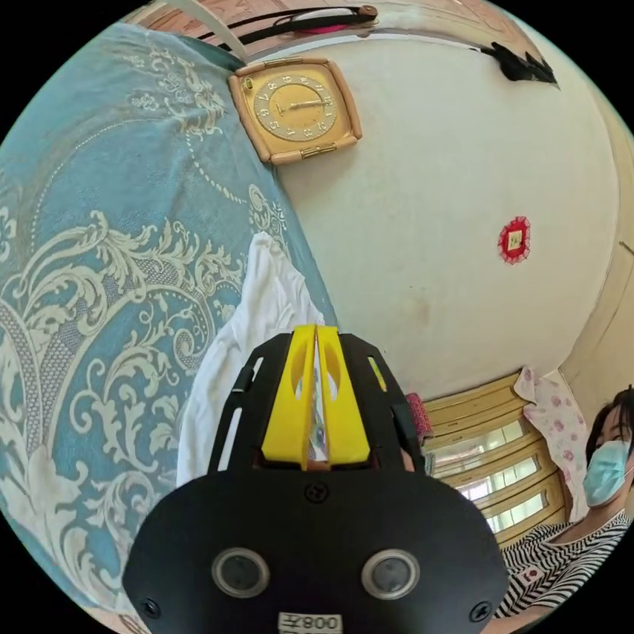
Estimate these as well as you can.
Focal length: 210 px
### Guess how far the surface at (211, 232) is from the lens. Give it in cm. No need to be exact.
About 35 cm

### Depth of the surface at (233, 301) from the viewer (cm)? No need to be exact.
About 38 cm

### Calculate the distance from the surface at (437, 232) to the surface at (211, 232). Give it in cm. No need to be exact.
About 119 cm

